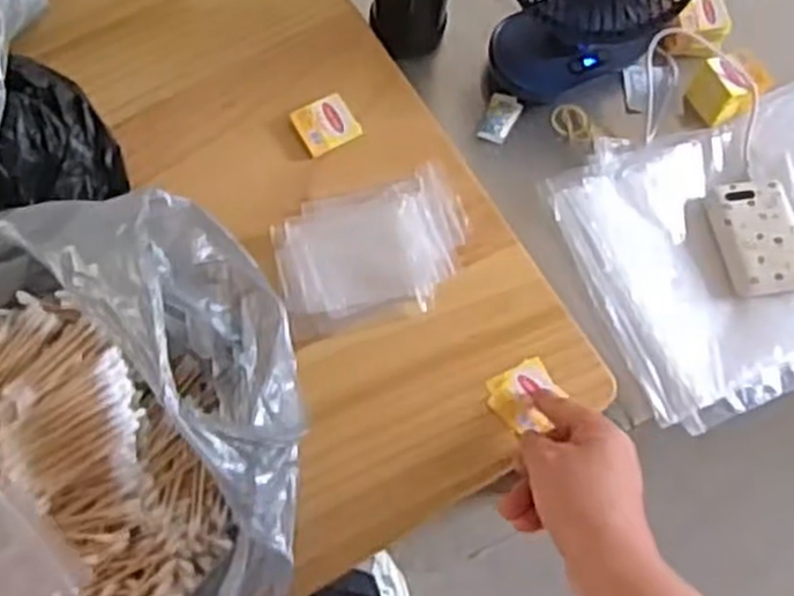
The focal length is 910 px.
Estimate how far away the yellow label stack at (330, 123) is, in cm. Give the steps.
Edge pixels: (298, 139), (351, 112)
True span ≈ 4.7 cm
Span in the image = √((351 − 298)² + (139 − 112)²) = 59 px
Distance = focal length × true span ÷ span in the image = 910 × 4.7 ÷ 59 = 72.5 cm
